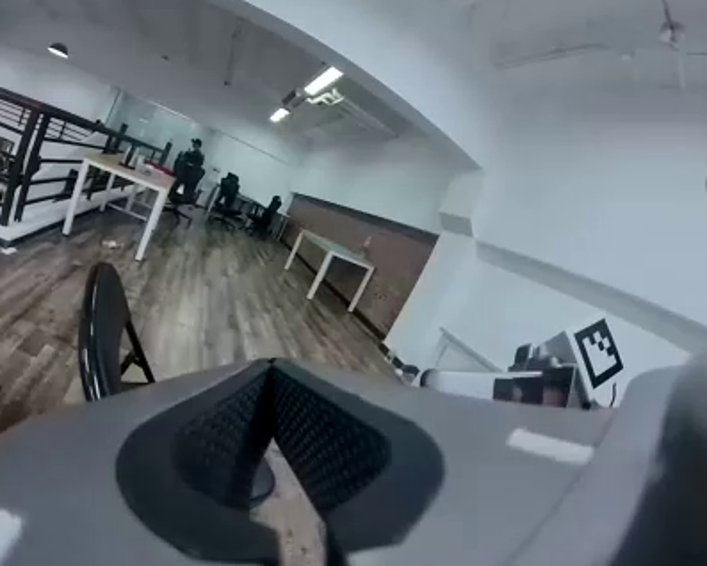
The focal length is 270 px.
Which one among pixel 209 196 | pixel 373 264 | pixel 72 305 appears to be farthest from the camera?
pixel 209 196

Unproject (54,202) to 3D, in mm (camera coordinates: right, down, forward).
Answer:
(-2701, -642, 1398)

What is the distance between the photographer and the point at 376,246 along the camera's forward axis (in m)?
3.96

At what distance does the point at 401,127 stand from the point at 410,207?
1.57 meters

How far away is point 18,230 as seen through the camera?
0.88m

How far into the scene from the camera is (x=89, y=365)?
0.20m

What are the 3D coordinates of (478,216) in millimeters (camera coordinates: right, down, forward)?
(1229, -601, 2595)

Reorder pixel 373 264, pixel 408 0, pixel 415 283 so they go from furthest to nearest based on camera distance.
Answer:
pixel 373 264 → pixel 415 283 → pixel 408 0

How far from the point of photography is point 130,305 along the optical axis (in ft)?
4.39

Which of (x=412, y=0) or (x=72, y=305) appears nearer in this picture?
(x=72, y=305)

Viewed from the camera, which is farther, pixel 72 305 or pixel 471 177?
pixel 471 177

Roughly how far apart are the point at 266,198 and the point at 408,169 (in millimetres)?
3288

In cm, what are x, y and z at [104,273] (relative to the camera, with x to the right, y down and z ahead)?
(-39.9, 0.2, 31.8)

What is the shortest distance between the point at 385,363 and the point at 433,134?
226.4cm

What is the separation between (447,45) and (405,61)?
1.933 feet

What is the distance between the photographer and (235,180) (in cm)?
458.7

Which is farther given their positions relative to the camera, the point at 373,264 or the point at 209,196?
the point at 209,196

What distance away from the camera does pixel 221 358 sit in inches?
59.27

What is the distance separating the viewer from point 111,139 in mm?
1894

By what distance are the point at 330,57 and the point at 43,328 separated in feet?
8.07

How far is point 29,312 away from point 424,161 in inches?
169.84

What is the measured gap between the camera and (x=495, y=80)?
2.30m

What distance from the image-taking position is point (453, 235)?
2.89 m
